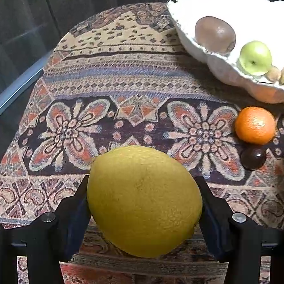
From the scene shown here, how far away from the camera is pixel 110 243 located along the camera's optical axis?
0.528 feet

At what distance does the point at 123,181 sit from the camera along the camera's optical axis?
82mm

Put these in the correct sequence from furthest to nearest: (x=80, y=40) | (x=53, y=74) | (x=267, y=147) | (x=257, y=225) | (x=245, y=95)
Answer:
1. (x=80, y=40)
2. (x=53, y=74)
3. (x=245, y=95)
4. (x=267, y=147)
5. (x=257, y=225)

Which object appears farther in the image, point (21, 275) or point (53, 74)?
point (53, 74)

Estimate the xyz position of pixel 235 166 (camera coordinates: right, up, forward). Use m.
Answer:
(0.096, -0.026, 0.187)

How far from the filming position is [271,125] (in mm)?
166

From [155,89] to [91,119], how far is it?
0.08 m

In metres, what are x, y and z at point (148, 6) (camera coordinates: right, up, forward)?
(0.013, 0.278, 0.336)

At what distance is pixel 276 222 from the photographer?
0.509 ft

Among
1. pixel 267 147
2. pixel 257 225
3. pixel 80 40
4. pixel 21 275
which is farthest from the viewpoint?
pixel 80 40

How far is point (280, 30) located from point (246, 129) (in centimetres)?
26.6

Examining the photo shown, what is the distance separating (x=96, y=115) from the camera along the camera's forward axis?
0.22m

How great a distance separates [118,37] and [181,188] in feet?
0.93

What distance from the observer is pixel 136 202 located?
0.08 metres

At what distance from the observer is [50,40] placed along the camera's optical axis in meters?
0.34

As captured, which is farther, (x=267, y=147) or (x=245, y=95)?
(x=245, y=95)

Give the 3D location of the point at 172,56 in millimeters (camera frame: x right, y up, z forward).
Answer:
(44, 123, 261)

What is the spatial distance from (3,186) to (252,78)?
0.954 ft

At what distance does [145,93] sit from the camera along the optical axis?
231 millimetres

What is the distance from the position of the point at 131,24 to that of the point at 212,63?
19.9 cm

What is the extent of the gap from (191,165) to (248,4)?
0.33 m

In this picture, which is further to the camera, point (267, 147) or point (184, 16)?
point (184, 16)

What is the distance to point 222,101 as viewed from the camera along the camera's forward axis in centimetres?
22.5
